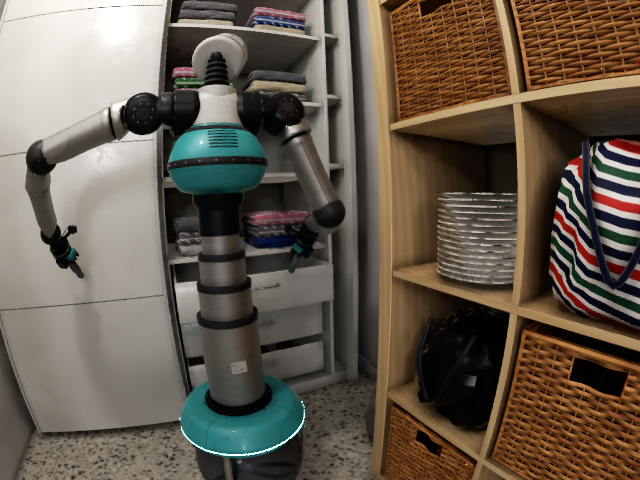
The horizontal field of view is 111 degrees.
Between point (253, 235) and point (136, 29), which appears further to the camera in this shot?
point (253, 235)

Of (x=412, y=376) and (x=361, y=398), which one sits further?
(x=361, y=398)

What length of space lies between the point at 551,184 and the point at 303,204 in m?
1.291

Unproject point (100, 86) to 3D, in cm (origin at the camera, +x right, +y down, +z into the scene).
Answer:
(-79.6, -55.7, 92.9)

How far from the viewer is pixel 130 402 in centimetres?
108.9

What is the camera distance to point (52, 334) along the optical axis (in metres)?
0.933

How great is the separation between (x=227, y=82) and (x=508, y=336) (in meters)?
0.822

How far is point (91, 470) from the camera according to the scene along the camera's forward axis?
820 millimetres

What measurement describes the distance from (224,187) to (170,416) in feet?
3.531

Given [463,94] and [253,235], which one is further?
[253,235]

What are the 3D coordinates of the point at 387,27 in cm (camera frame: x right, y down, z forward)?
(17.3, -54.6, 71.9)

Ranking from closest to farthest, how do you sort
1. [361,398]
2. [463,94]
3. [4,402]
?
[463,94]
[4,402]
[361,398]

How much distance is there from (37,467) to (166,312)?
902mm

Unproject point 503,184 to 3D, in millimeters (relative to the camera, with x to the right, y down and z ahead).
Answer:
(558, -169, 894)

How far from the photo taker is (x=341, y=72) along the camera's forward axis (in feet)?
4.578

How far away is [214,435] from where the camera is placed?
2.265ft

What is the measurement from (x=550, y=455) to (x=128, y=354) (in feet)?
4.388

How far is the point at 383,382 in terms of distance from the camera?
2.806 ft

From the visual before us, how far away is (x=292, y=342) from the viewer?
1903 millimetres

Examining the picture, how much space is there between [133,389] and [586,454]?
143.2 centimetres

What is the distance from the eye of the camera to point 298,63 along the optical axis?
62.80 inches

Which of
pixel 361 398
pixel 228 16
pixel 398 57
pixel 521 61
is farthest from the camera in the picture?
pixel 361 398

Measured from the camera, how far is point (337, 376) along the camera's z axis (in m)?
1.585
